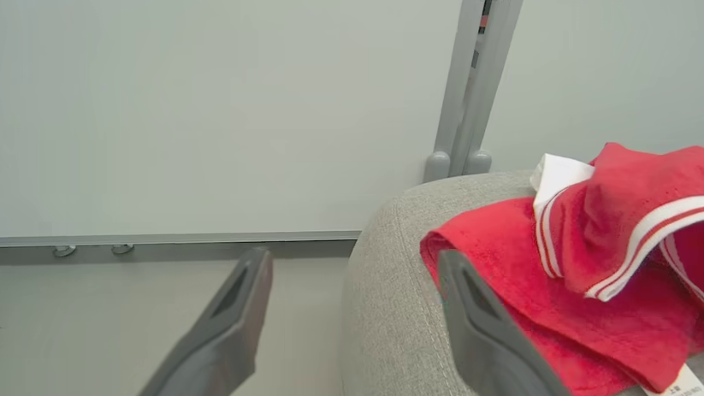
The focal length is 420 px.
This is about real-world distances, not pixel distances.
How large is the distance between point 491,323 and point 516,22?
59.2 cm

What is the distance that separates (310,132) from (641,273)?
0.468 metres

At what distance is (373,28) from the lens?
56.0 cm

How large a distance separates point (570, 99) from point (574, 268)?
51.0 cm

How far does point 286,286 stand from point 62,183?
15.20 inches

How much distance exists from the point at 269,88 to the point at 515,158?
1.332 ft

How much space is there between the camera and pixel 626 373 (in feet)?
0.667

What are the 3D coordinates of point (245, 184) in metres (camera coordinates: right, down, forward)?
(-0.167, -0.020, 0.662)

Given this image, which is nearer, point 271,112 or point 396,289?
point 396,289

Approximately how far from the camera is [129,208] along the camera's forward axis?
0.659 metres

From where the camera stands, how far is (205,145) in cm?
61.8

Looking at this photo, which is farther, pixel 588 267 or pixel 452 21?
pixel 452 21

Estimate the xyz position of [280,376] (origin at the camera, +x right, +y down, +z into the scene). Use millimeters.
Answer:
(-101, 253, 570)

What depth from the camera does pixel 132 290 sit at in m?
0.687

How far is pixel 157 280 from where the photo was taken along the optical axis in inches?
27.86

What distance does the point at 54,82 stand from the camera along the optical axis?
1.775 ft

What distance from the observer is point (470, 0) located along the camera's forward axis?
22.06 inches

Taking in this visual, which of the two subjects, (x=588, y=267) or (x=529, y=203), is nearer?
(x=588, y=267)

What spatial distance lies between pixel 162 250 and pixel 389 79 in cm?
51.7

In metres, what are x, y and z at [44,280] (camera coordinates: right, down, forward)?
(-0.531, 0.142, 0.690)

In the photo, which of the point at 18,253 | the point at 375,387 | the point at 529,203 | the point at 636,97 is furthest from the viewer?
the point at 18,253

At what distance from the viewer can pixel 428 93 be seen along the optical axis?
617mm

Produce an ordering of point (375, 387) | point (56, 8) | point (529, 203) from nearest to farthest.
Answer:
point (375, 387)
point (529, 203)
point (56, 8)
